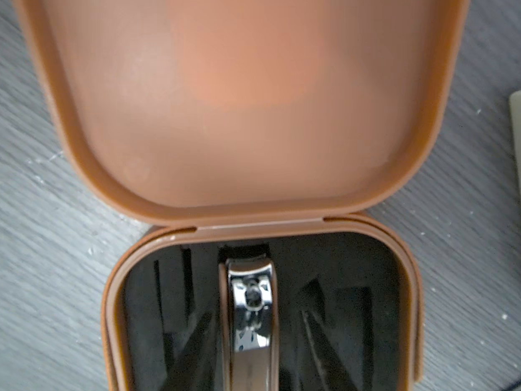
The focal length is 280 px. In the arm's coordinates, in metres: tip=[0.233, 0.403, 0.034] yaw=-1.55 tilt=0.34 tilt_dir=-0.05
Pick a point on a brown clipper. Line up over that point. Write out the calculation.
Brown clipper: at (251, 324)
Where the gripper would land: (269, 324)
Error right in the image ≈ -0.006 m
Error up in the image ≈ 0.010 m
Image right, in the arm's axes = (cos(yaw), sin(yaw)) = (cos(-1.55), sin(-1.55)) = (0.021, -1.000)
Image up, in the arm's axes = (-sin(yaw), cos(yaw)) = (1.000, 0.021)
Move = error right × image right + error up × image up = -0.006 × (0.021, -1.000) + 0.010 × (1.000, 0.021) = (0.010, 0.006) m
Target = tip + move = (0.233, 0.403) + (0.010, 0.006) = (0.243, 0.409) m
Distance to move = √(0.010² + 0.006²) = 0.012 m
Lined up already (within 0.02 m)? 0.012 < 0.02, so yes
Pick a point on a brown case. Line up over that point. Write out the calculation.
Brown case: at (244, 63)
Where the gripper would land: (269, 324)
Error right in the image ≈ -0.007 m
Error up in the image ≈ 0.077 m
Image right, in the arm's axes = (cos(yaw), sin(yaw)) = (cos(-1.55), sin(-1.55)) = (0.021, -1.000)
Image up, in the arm's axes = (-sin(yaw), cos(yaw)) = (1.000, 0.021)
Move = error right × image right + error up × image up = -0.007 × (0.021, -1.000) + 0.077 × (1.000, 0.021) = (0.077, 0.009) m
Target = tip + move = (0.233, 0.403) + (0.077, 0.009) = (0.310, 0.412) m
Distance to move = √(0.077² + 0.009²) = 0.078 m
Lined up already (within 0.02 m)? 0.078 ≥ 0.02, so no
